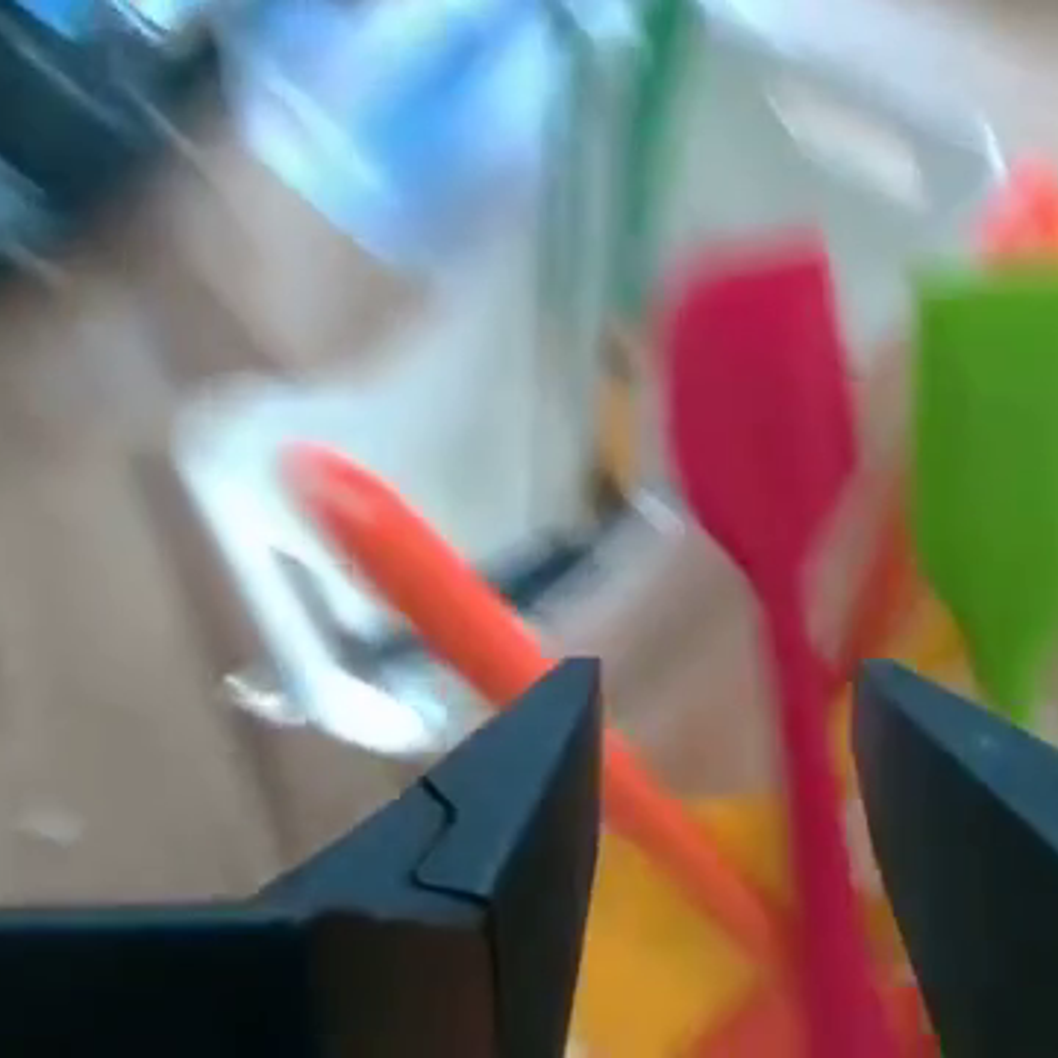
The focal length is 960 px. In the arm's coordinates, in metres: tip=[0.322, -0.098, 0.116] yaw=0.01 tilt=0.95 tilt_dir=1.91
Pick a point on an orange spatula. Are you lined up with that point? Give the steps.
Orange spatula: pixel (430, 601)
Where the gripper would land if it went straight down: (934, 870)
Gap right in the image ≈ -0.070 m
Gap up in the image ≈ 0.038 m
Image right, in the arm's axes = (cos(yaw), sin(yaw)) = (cos(0.01), sin(0.01)) = (1.000, 0.010)
Image up, in the arm's axes = (-sin(yaw), cos(yaw)) = (-0.010, 1.000)
Move = gap right × image right + gap up × image up = -0.070 × (1.000, 0.010) + 0.038 × (-0.010, 1.000) = (-0.070, 0.037) m
Goal = tip + move = (0.322, -0.098) + (-0.070, 0.037) = (0.252, -0.061) m
Length of the move = √((-0.070)² + 0.037²) = 0.079 m
Lined up (within 0.02 m)? 0.079 ≥ 0.02, so no
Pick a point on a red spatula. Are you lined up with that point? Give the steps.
Red spatula: pixel (759, 398)
Where the gripper would land if it went straight down: (934, 870)
Gap right in the image ≈ -0.004 m
Gap up in the image ≈ 0.064 m
Image right, in the arm's axes = (cos(yaw), sin(yaw)) = (cos(0.01), sin(0.01)) = (1.000, 0.010)
Image up, in the arm's axes = (-sin(yaw), cos(yaw)) = (-0.010, 1.000)
Move = gap right × image right + gap up × image up = -0.004 × (1.000, 0.010) + 0.064 × (-0.010, 1.000) = (-0.005, 0.064) m
Goal = tip + move = (0.322, -0.098) + (-0.005, 0.064) = (0.317, -0.034) m
Length of the move = √((-0.005)² + 0.064²) = 0.064 m
Lined up (within 0.02 m)? 0.064 ≥ 0.02, so no
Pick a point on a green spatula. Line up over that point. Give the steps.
Green spatula: pixel (1024, 468)
Where the gripper would land if it went straight down: (934, 870)
Gap right in the image ≈ 0.034 m
Gap up in the image ≈ 0.042 m
Image right, in the arm's axes = (cos(yaw), sin(yaw)) = (cos(0.01), sin(0.01)) = (1.000, 0.010)
Image up, in the arm's axes = (-sin(yaw), cos(yaw)) = (-0.010, 1.000)
Move = gap right × image right + gap up × image up = 0.034 × (1.000, 0.010) + 0.042 × (-0.010, 1.000) = (0.034, 0.042) m
Goal = tip + move = (0.322, -0.098) + (0.034, 0.042) = (0.356, -0.056) m
Length of the move = √(0.034² + 0.042²) = 0.054 m
Lined up to begin with (within 0.02 m)? 0.054 ≥ 0.02, so no
